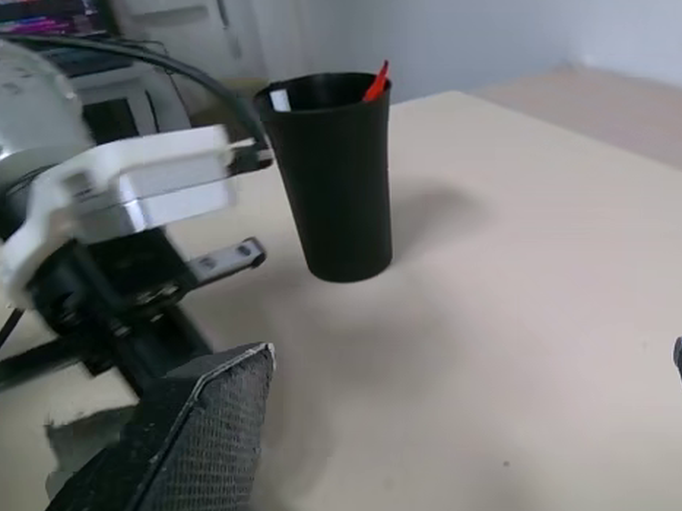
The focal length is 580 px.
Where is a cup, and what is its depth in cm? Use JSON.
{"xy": [335, 171], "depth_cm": 32.3}
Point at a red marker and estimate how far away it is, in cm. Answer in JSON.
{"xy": [377, 81], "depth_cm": 32.8}
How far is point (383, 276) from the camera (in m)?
0.375
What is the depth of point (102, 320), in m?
0.212
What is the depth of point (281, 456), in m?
0.256
